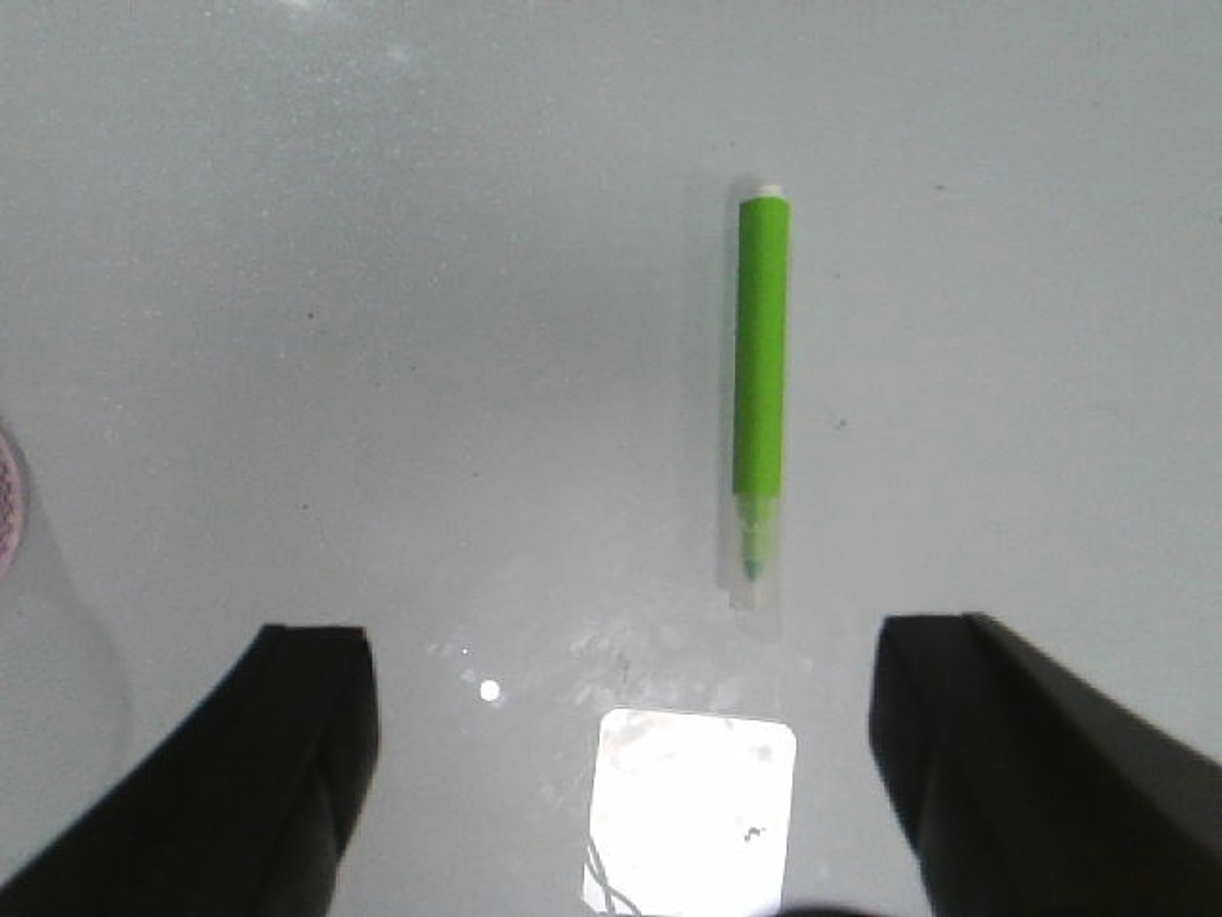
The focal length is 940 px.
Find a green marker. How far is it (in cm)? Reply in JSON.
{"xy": [758, 346], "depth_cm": 28.8}
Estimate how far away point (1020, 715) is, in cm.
9.0
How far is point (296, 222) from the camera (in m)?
0.293
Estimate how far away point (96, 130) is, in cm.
29.0
